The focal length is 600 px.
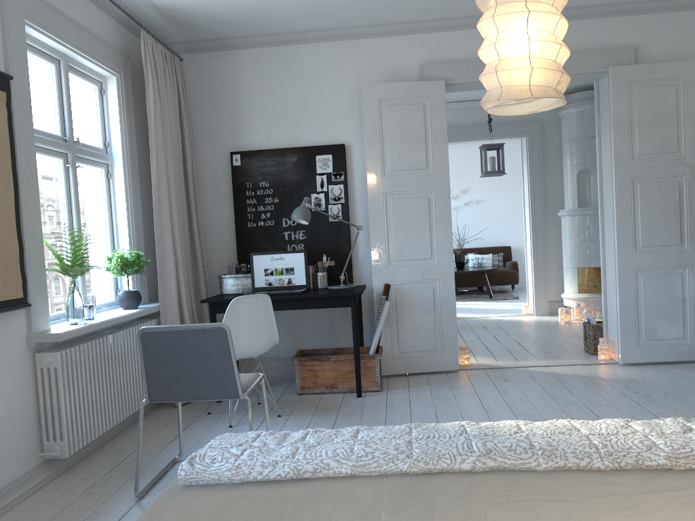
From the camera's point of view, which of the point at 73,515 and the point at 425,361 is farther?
the point at 425,361

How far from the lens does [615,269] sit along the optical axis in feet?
15.8

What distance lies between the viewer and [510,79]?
7.16 feet

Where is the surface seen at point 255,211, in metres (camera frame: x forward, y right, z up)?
(4.97, -0.76, 0.49)

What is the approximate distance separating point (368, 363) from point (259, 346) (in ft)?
3.07

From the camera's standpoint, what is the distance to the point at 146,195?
4559 millimetres

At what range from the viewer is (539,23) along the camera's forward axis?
2.15 m

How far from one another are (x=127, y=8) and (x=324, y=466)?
12.6 feet

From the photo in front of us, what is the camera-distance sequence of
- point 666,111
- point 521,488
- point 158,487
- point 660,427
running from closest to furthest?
point 521,488 → point 660,427 → point 158,487 → point 666,111

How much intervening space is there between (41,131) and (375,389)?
2.75 metres

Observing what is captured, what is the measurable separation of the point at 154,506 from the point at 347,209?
368 cm

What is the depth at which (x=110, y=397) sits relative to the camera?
3555 millimetres

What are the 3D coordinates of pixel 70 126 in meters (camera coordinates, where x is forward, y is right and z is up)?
(3.66, -1.68, 0.88)

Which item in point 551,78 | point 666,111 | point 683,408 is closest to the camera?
point 551,78

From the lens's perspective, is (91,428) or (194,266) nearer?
(91,428)

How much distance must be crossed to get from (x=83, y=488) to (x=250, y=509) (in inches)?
78.7

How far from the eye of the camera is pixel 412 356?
4.86 m

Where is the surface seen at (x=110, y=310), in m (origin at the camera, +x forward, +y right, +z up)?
(4.03, -1.59, -0.26)

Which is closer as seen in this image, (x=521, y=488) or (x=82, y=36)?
(x=521, y=488)

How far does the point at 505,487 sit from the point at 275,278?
11.4 ft

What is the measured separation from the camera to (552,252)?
781 centimetres

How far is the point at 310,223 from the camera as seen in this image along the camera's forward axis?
494 centimetres

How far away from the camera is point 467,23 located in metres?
4.74
